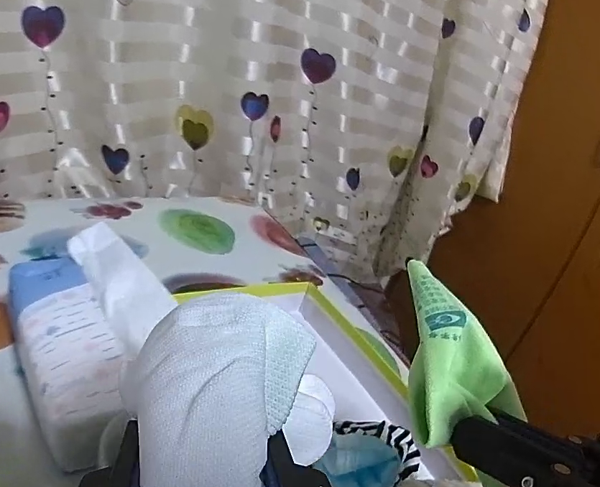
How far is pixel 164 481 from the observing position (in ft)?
0.26

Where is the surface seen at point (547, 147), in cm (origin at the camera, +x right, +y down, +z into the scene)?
(56.2, -23.1, 86.7)

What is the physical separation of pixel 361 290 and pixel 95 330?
0.73 m

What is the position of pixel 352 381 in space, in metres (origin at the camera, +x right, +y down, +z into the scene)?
(0.048, 0.115, 0.365)

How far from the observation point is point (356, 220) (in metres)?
0.96

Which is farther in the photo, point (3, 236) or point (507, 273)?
point (507, 273)

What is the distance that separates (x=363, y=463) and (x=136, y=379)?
0.14 metres

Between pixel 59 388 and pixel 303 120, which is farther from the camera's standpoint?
pixel 303 120

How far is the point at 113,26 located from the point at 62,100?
5.24 inches

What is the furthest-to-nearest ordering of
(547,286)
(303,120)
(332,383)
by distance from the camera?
(547,286) → (303,120) → (332,383)

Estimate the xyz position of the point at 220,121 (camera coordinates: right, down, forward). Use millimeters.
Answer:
(-119, -196, 682)

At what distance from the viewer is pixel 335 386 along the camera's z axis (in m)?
0.35

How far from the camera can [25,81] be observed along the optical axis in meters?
0.50

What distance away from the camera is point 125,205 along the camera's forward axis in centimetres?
51.1

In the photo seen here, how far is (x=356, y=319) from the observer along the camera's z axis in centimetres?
45.7

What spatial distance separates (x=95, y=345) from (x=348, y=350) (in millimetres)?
230

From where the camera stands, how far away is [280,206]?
2.848 ft

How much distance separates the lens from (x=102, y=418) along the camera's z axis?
0.618ft

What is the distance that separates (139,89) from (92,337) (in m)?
0.48

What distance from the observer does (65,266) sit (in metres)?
0.26

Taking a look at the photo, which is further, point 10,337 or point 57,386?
point 10,337

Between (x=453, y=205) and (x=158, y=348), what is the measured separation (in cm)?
96.4

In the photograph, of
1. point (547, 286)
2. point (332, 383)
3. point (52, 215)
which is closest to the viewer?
point (332, 383)
